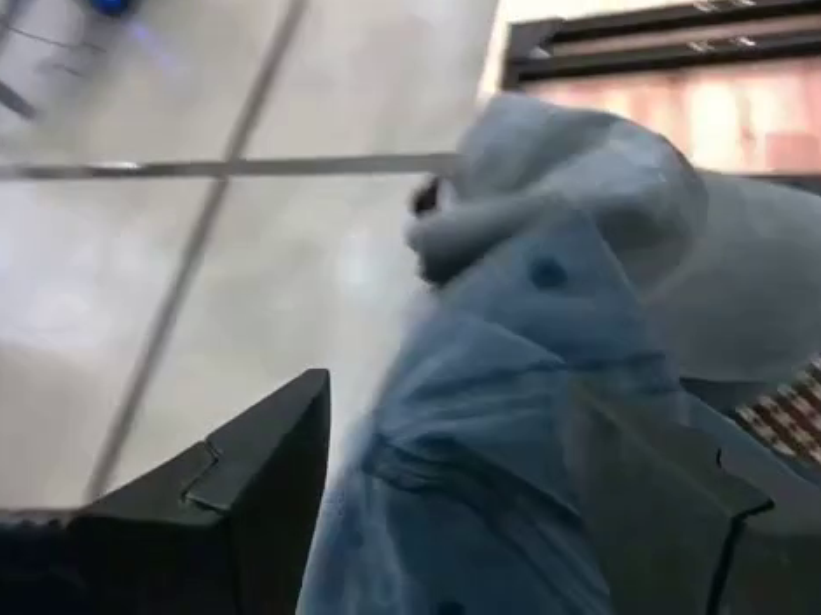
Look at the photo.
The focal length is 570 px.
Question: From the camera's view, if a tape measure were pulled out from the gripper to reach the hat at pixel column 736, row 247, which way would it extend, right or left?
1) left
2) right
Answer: 2

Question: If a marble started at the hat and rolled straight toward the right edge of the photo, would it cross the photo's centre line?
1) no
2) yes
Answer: 1

